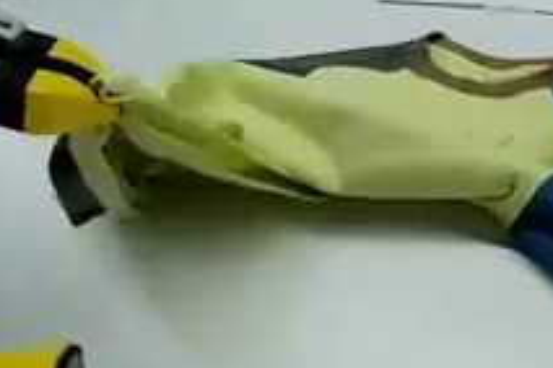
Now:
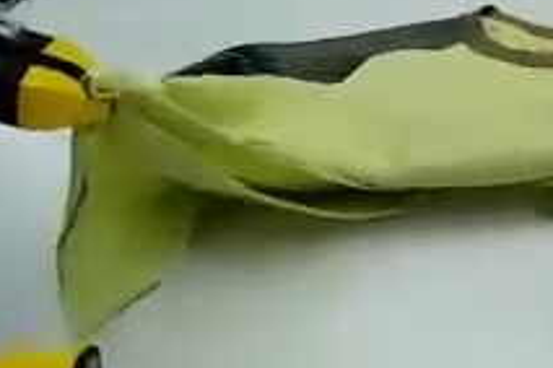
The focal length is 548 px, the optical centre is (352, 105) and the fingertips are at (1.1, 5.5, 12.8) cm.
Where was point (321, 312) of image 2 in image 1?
[273, 321]
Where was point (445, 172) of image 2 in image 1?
[388, 188]
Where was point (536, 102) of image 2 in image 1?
[475, 128]
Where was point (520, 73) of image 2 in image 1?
[462, 100]
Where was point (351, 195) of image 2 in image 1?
[301, 210]
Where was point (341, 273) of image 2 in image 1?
[291, 285]
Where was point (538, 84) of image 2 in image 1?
[478, 111]
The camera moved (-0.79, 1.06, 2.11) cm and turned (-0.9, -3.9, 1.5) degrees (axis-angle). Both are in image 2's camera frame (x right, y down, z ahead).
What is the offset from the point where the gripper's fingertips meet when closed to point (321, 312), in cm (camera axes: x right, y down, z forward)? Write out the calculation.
In image 1: (273, 321)
Lens distortion: too large to triangulate
Estimated depth ≈ 24.0 cm
Right of the camera ≈ -1.4 cm
Down from the camera ≈ 9.6 cm
From the fingertips = (right, down, depth) - fingertips = (-1.4, 9.6, 24.0) - (1.1, 5.5, 12.8) = (-2.5, 4.1, 11.2) cm
If I closed now, would that point be between the fingertips? no
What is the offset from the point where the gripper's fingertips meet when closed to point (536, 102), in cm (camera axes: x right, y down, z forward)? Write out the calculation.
In image 1: (475, 128)
Lens distortion: too large to triangulate
Estimated depth ≈ 31.5 cm
Right of the camera ≈ 10.9 cm
Down from the camera ≈ -0.2 cm
From the fingertips = (right, down, depth) - fingertips = (10.9, -0.2, 31.5) - (1.1, 5.5, 12.8) = (9.8, -5.7, 18.7) cm
If I closed now, would that point be between the fingertips? no
